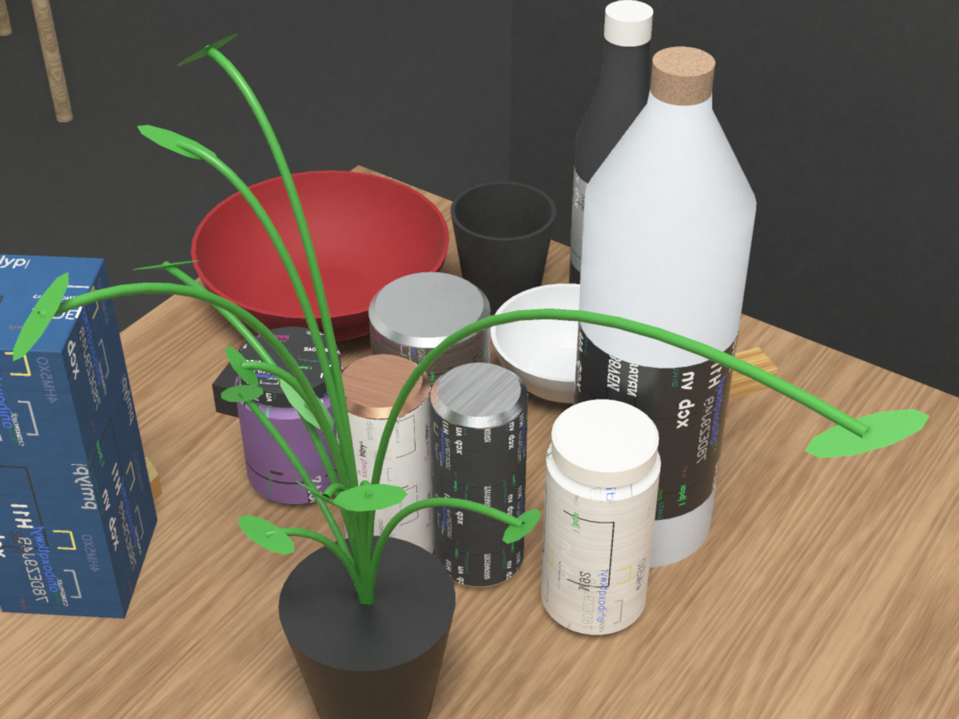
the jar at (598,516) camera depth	29.7 inches
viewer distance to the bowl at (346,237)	43.4 inches
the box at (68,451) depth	29.5 inches
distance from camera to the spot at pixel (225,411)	38.0 inches
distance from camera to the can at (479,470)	30.9 inches
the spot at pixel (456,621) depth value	32.7 inches
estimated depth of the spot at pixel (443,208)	45.6 inches
